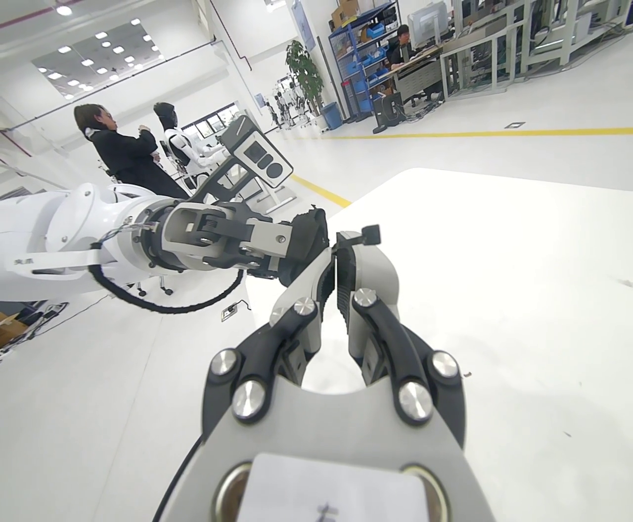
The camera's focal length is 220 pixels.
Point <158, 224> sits 18.6 centimeters from the camera.
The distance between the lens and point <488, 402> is 21.5 centimeters.
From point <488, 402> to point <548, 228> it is 27.7 centimeters.
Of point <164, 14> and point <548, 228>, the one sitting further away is point <164, 14>.
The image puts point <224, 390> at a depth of 6.3 centimeters.
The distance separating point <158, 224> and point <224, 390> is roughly 18.0 centimeters.
